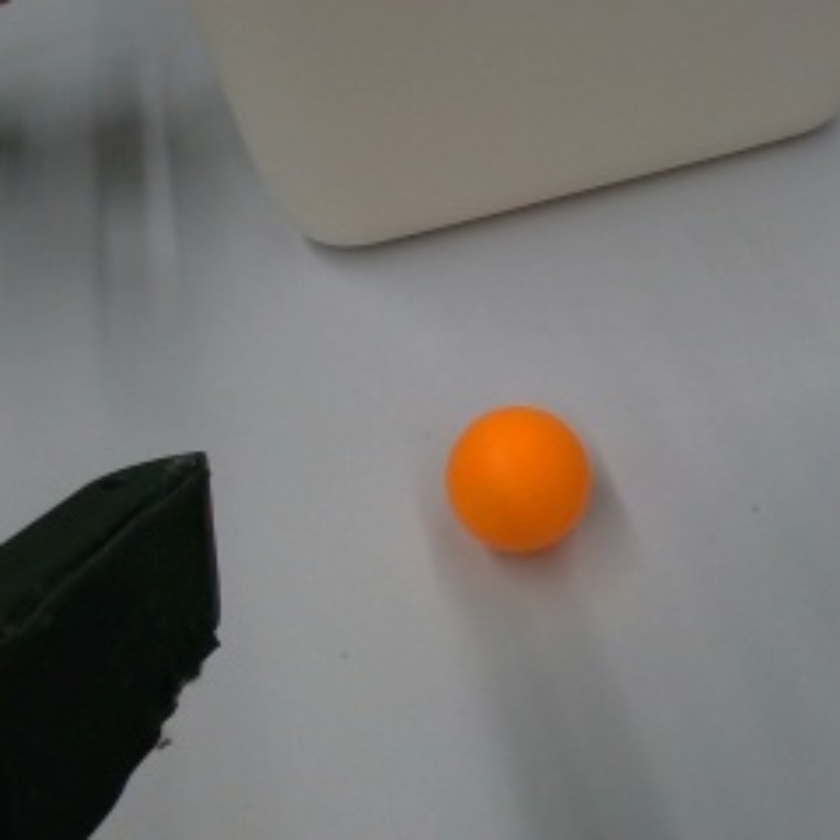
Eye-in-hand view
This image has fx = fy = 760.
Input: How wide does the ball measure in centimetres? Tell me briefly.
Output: Something like 3.9 centimetres.
